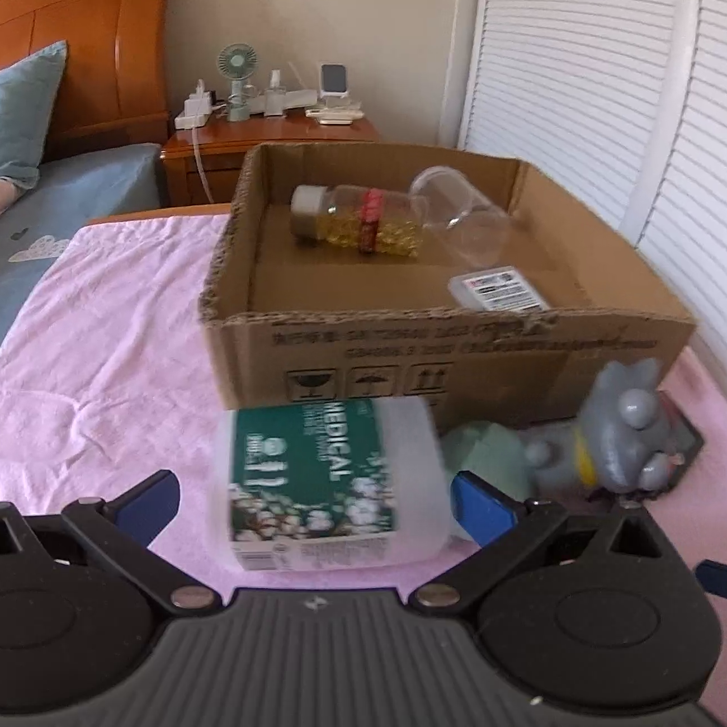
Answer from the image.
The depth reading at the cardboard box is 0.140 meters.
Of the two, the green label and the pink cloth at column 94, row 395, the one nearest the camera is the green label.
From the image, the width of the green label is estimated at 0.054 meters.
